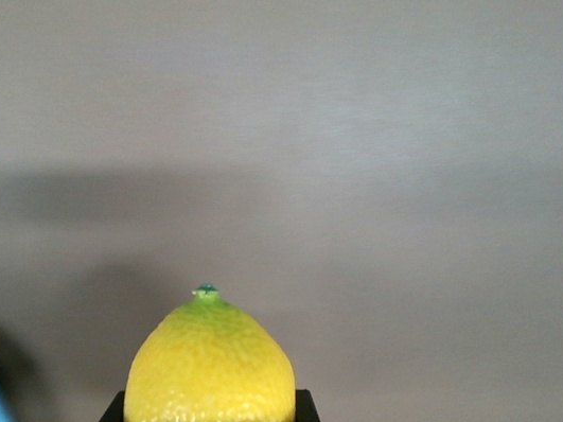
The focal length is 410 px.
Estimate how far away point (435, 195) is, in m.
0.251
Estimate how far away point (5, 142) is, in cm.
23.4
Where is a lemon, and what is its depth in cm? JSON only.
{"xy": [209, 410], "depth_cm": 11.6}
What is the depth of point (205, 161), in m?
0.241
